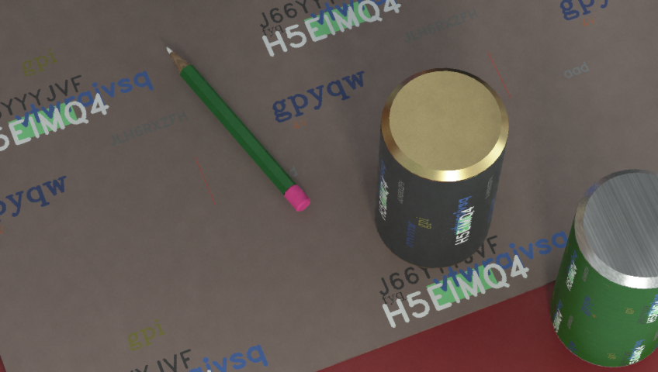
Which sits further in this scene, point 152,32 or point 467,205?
point 152,32

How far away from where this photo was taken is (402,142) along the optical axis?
3.387ft

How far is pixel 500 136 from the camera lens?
1.035 m

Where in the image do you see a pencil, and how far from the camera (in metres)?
[241,133], 1.160 metres

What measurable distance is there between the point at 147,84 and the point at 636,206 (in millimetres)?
318

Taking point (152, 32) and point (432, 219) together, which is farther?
point (152, 32)

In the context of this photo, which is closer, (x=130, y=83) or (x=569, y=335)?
(x=569, y=335)

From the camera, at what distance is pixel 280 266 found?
113.5 centimetres

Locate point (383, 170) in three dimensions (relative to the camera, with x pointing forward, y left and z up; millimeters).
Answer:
(1065, -29, 8)

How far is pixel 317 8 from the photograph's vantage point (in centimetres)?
120.7

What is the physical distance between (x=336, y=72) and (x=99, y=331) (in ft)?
0.689

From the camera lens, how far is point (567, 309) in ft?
3.528

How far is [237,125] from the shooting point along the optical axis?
3.812ft

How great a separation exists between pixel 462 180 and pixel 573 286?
8.3 cm

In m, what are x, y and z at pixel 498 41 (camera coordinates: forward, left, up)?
(1.198, -0.101, 0.086)

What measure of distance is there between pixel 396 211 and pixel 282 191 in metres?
0.091

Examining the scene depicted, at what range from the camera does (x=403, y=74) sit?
3.898 ft

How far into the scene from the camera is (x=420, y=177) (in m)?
1.030
